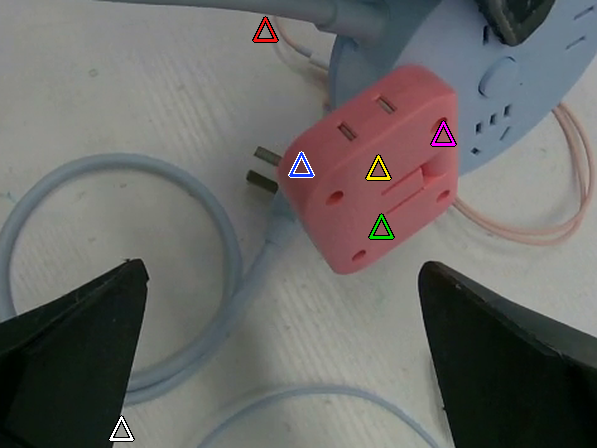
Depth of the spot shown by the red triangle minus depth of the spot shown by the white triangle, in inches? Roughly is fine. 2
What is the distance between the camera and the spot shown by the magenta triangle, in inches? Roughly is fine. 6
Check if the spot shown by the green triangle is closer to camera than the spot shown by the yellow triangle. No.
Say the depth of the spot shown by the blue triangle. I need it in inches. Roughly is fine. 5
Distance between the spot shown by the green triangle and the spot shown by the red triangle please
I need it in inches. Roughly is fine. 7
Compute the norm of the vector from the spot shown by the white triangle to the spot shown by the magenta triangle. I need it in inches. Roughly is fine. 8
